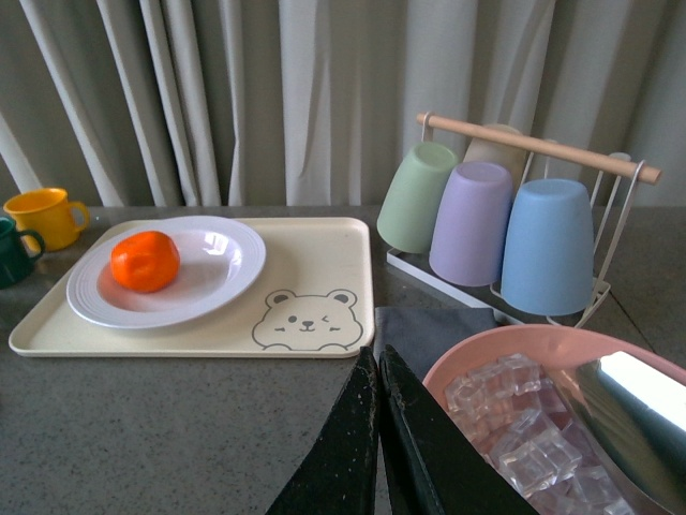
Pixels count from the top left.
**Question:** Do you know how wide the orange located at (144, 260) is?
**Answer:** About 7.2 centimeters

